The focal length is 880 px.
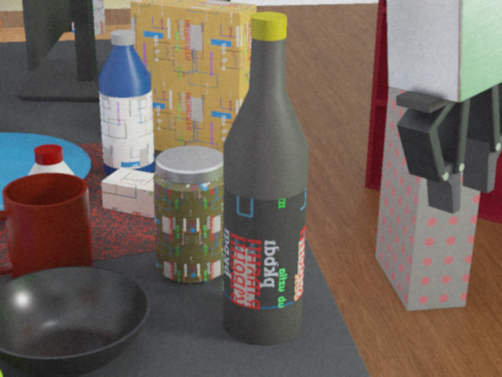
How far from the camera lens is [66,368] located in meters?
0.73

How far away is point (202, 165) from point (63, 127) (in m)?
0.53

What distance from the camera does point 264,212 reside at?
0.77 m

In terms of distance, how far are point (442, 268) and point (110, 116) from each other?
135.1 cm

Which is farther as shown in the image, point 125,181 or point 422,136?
point 125,181

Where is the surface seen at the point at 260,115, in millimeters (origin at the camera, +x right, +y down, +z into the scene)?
(8, -62, 745)

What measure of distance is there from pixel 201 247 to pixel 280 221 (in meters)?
0.15

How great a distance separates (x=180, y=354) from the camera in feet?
2.65

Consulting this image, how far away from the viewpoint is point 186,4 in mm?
1176

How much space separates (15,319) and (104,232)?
0.22 metres

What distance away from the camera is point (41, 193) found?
926mm

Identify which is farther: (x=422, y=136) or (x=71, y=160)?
(x=71, y=160)

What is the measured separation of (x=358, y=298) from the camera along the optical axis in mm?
2366

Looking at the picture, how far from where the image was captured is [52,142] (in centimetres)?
123.2

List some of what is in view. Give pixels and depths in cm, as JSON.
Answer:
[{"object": "bottle", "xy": [264, 199], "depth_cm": 76.0}, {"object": "jar", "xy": [189, 214], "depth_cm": 88.1}]

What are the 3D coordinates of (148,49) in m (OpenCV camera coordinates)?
(-0.140, -0.191, 1.205)

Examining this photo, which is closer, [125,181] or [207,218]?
[207,218]

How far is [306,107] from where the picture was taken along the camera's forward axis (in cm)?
379.3
